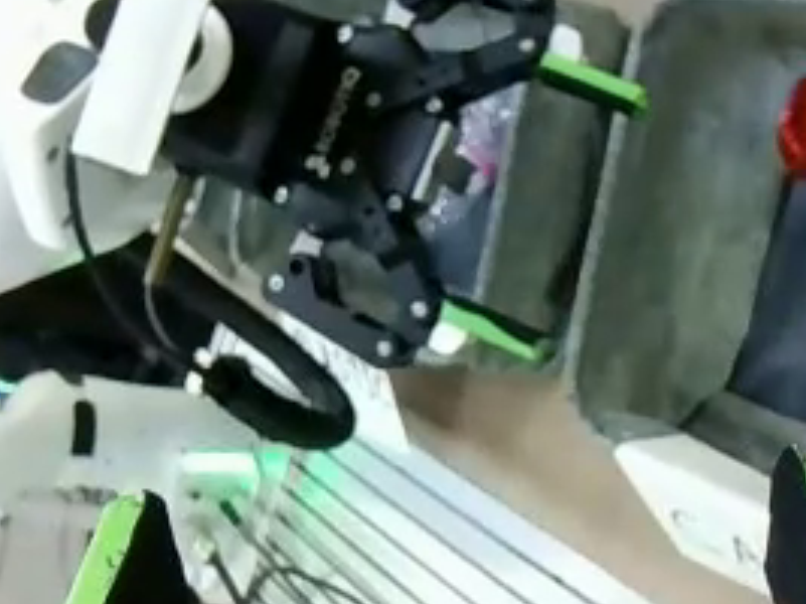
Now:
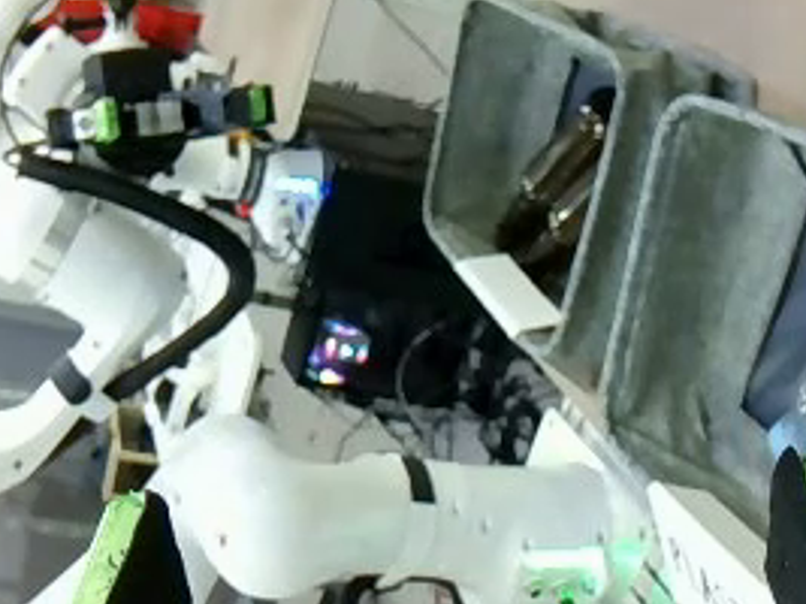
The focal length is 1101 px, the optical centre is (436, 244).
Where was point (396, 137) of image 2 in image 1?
hidden
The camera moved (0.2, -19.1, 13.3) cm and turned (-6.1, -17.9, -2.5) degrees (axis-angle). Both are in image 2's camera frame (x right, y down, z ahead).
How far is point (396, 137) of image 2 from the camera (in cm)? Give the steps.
Same point in image 1: hidden, so can't triangulate
Estimated depth ≈ 203.9 cm
